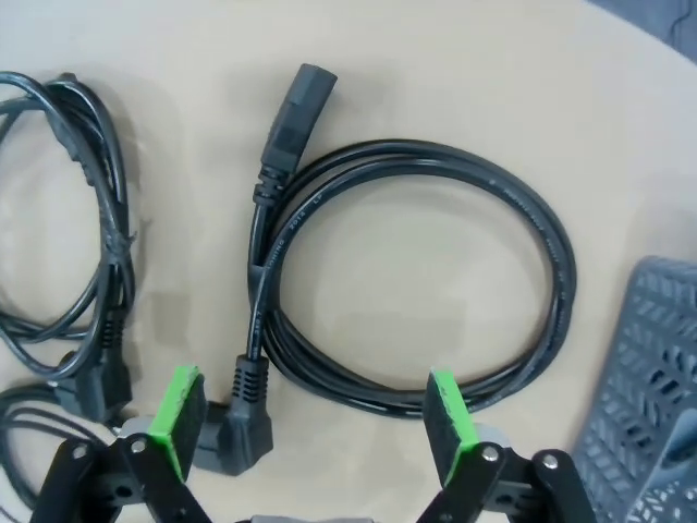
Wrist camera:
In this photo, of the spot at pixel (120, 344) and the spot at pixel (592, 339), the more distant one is the spot at pixel (592, 339).
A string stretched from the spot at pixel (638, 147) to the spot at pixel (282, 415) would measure 25.0 centimeters.
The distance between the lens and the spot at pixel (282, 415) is 20.0 centimeters.
